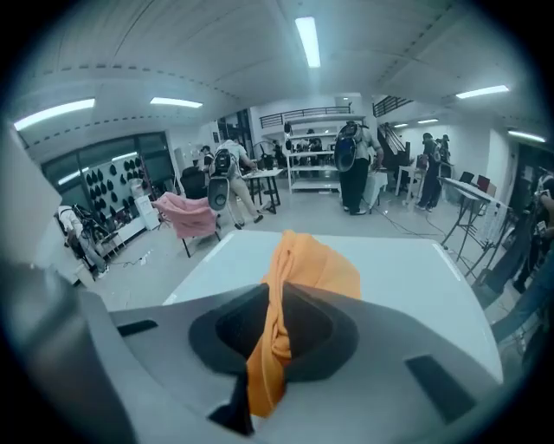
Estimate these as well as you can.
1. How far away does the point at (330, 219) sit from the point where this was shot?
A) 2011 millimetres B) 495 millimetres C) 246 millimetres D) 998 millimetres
A) 2011 millimetres
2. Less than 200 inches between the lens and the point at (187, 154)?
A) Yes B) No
A) Yes
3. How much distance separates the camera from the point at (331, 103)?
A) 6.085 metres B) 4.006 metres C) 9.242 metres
A) 6.085 metres
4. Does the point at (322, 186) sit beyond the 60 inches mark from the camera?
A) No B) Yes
B) Yes
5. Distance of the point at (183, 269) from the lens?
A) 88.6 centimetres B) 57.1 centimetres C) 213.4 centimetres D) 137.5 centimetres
D) 137.5 centimetres
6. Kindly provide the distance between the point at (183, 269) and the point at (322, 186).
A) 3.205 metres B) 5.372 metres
A) 3.205 metres
